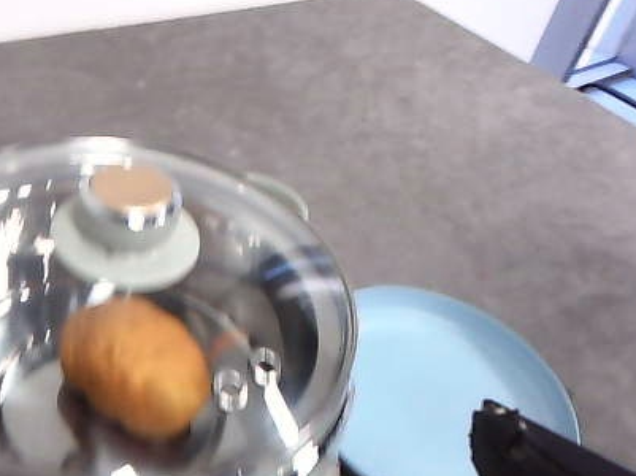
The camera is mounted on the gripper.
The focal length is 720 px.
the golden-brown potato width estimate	88 millimeters
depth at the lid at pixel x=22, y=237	415 millimeters
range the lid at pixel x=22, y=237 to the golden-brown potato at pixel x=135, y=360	107 millimeters
